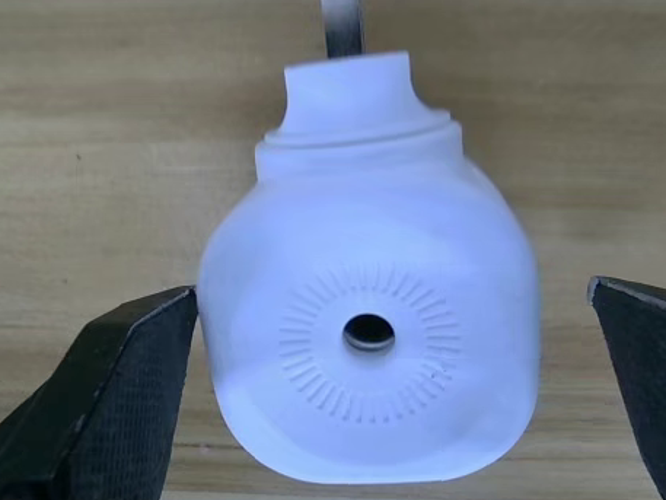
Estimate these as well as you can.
The mosquito repellent heater at (369, 333) is at a depth of 96 mm.
The depth of the surface at (201, 306) exceeds that of the surface at (66, 411) by 37 mm.
In the real scene, the mosquito repellent heater at (369, 333) and the surface at (604, 67) are separated by 69 mm, point to point.
Along the camera's viewing axis, the surface at (604, 67) is 108 mm out.
Between the surface at (623, 171) and the surface at (347, 242), the more distant from the lens is the surface at (623, 171).
